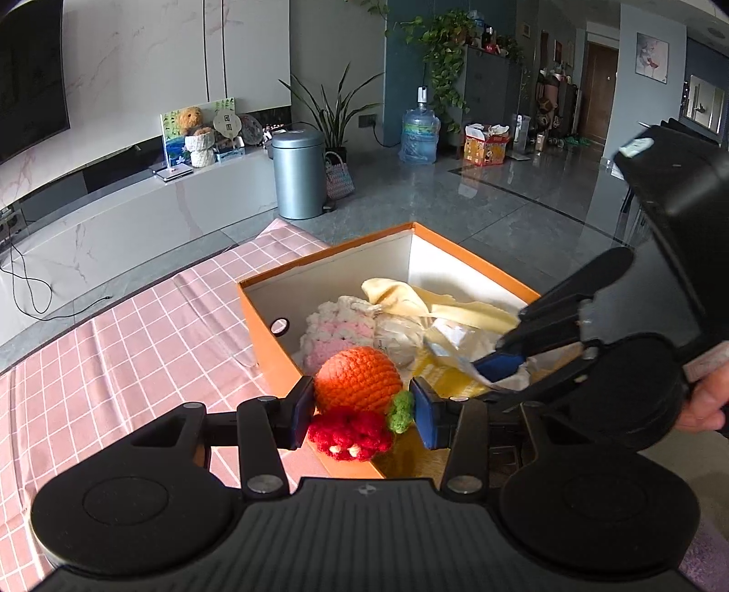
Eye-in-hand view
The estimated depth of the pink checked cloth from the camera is 13.8 inches.
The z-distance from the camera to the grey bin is 55.1 inches.
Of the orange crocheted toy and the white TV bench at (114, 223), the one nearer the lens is the orange crocheted toy.
